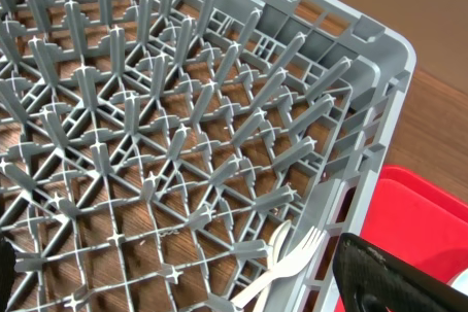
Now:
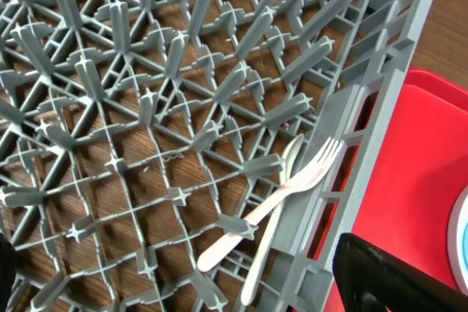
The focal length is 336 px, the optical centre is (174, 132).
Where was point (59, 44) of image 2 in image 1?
[75, 122]
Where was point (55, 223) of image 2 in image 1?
[50, 290]
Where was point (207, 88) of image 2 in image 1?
[204, 170]
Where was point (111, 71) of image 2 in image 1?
[119, 149]
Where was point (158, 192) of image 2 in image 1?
[152, 266]
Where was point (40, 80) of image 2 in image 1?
[55, 153]
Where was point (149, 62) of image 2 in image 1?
[154, 143]
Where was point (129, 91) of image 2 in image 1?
[133, 167]
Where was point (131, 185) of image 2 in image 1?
[127, 258]
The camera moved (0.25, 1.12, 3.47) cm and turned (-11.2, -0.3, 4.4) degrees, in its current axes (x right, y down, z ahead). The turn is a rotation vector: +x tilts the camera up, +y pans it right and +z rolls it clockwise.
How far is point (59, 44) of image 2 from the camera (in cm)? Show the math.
In image 1: (75, 122)
Lens distortion: small
Corrected for the turn = (75, 122) rotated by (11.2, 0.3, -4.4) degrees = (72, 63)
Disparity in y = 63 - 44 = 19 px
Pixels from centre = 63 - 132 = -69 px
Depth = (focal length * move down - pixels from centre * move ahead) / disparity = (336 * 1.12 - (-69) * 3.47) / 19 = (376.32 - (-239.43)) / 19 = 615.75 / 19 = 32.4 cm
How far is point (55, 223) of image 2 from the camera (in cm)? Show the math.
In image 1: (50, 290)
Lens distortion: small
Corrected for the turn = (50, 290) rotated by (11.2, 0.3, -4.4) degrees = (70, 224)
Disparity in x = 70 - 55 = 15 px
Pixels from centre = 70 - 174 = -104 px
Depth = (focal length * move right - pixels from centre * move ahead) / disparity = (336 * 0.25 - (-104) * 3.47) / 15 = (84 - (-360.88)) / 15 = 444.88 / 15 = 29.7 cm
